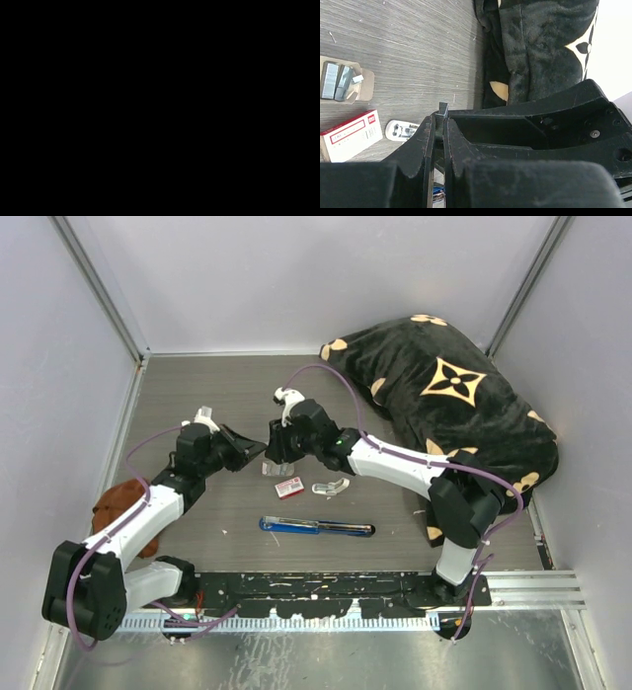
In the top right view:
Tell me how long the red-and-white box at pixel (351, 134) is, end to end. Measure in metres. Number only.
0.068
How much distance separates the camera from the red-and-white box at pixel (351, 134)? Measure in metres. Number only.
0.255
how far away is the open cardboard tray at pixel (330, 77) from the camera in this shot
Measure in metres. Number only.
0.237
